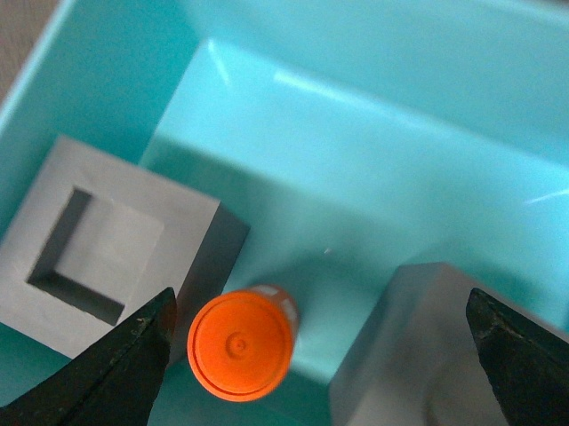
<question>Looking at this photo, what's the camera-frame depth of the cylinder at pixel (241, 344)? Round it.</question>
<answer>around 15 cm</answer>
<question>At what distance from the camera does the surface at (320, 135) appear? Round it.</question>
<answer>around 24 cm</answer>
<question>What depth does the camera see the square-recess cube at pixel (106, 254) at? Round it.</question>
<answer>around 17 cm</answer>
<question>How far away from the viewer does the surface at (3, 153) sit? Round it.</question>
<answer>around 16 cm</answer>
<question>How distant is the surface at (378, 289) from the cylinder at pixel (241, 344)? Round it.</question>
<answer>around 11 cm</answer>
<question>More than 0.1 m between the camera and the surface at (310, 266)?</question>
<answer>yes</answer>
